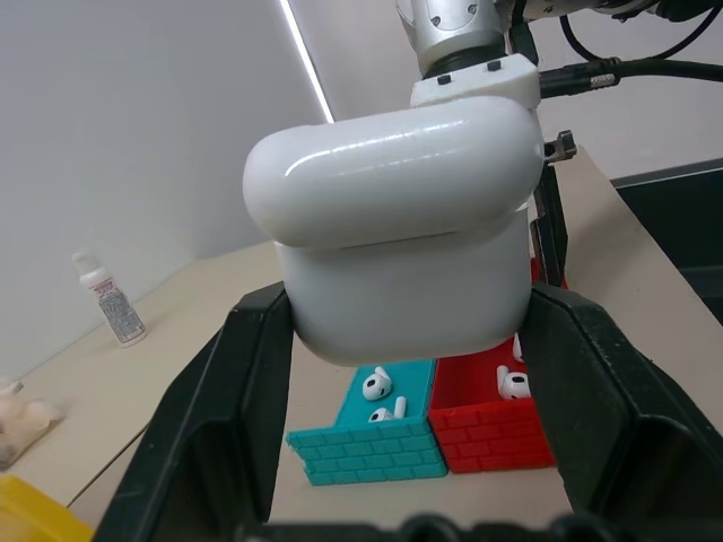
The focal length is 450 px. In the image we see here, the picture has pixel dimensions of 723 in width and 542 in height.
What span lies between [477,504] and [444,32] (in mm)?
226

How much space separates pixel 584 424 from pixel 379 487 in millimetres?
159

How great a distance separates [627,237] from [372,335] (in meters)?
0.332

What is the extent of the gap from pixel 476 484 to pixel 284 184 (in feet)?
0.547

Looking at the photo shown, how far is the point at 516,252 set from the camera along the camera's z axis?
82mm

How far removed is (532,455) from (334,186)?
16.0 cm

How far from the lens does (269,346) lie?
2.97 inches

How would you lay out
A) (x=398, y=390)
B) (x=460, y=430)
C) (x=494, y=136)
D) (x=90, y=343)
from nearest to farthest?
(x=494, y=136), (x=460, y=430), (x=398, y=390), (x=90, y=343)

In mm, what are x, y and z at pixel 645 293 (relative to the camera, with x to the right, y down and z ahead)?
(172, 11, 266)

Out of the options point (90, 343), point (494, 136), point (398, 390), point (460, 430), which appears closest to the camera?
point (494, 136)

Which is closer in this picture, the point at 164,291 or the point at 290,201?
the point at 290,201

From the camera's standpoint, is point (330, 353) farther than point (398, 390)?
No

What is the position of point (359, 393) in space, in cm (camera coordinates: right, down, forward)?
(-0.1, 7.3, 27.3)

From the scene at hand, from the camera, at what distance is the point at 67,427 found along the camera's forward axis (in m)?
0.398

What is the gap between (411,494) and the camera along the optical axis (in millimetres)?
196

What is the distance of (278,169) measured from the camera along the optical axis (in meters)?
0.072

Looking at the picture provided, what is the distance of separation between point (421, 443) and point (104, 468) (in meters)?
0.247

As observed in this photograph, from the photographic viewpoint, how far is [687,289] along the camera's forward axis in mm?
258

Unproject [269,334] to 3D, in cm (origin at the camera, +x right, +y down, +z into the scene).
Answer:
(-1.6, 1.0, 7.6)

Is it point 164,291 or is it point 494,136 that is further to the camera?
point 164,291

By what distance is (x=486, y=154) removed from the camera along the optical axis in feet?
0.227

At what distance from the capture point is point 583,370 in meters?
0.069

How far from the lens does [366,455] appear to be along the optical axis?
20.6cm
